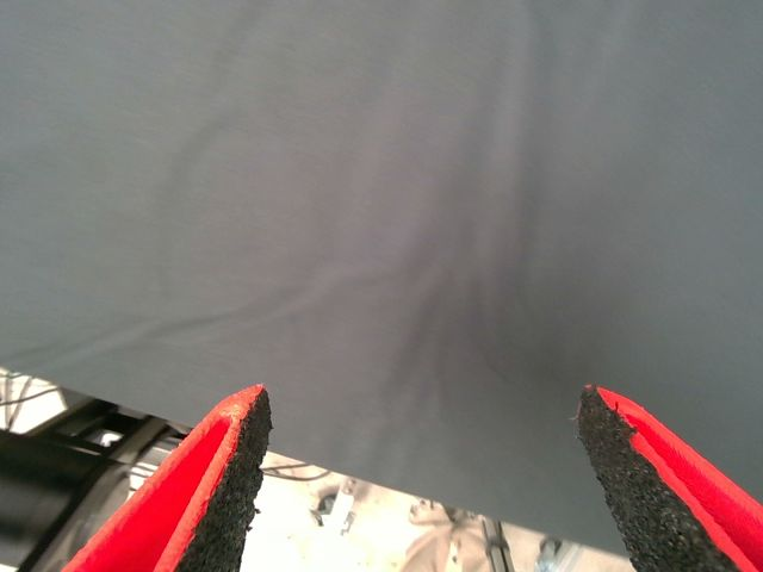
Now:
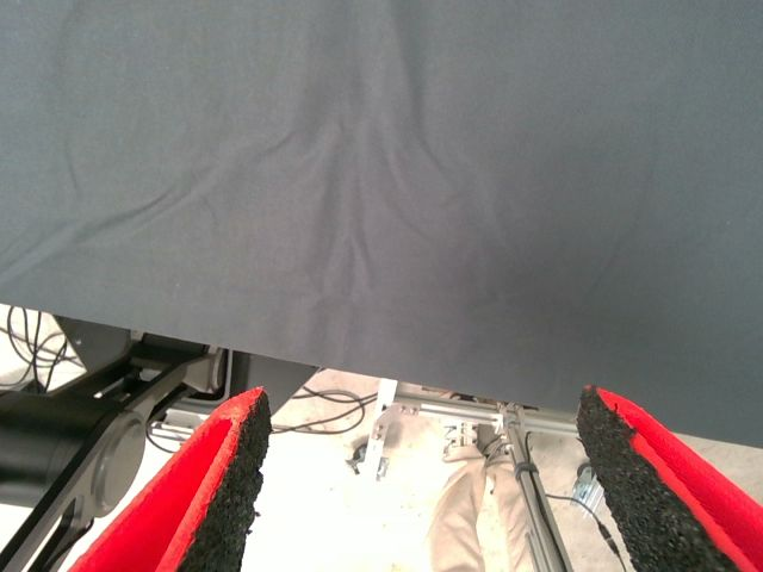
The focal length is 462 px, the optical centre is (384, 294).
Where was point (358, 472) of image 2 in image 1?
[322, 524]
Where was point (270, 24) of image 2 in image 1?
[395, 169]
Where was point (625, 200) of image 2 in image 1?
[692, 367]
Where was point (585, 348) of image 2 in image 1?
hidden
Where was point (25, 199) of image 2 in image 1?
[107, 290]
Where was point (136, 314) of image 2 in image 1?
[194, 411]
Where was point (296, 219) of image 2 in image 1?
[379, 345]
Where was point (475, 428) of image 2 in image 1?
hidden
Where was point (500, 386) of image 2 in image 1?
[543, 519]
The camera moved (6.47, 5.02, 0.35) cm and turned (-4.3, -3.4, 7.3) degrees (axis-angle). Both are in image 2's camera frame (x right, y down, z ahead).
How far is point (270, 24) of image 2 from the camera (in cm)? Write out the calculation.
Same point in image 1: (395, 169)
Lens distortion: small
With the camera's turn undone = (395, 169) rotated by (4.3, 3.4, -7.3) degrees = (404, 129)
Shift in x = 404 - 270 = 134 px
Pixels from centre = 404 - 384 = 20 px
Depth = (focal length · move right - pixels from centre · move ahead) / shift = (462 · 6.47 - 20 · 0.35) / 134 = (2989.14 - 7) / 134 = 2982.14 / 134 = 22.3 cm
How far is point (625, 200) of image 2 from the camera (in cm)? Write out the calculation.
Same point in image 1: (692, 367)
Lens distortion: small
With the camera's turn undone = (692, 367) rotated by (4.3, 3.4, -7.3) degrees = (736, 291)
Shift in x = 736 - 625 = 111 px
Pixels from centre = 736 - 384 = 352 px
Depth = (focal length · move right - pixels from centre · move ahead) / shift = (462 · 6.47 - 352 · 0.35) / 111 = (2989.14 - 123.2) / 111 = 2865.94 / 111 = 25.8 cm
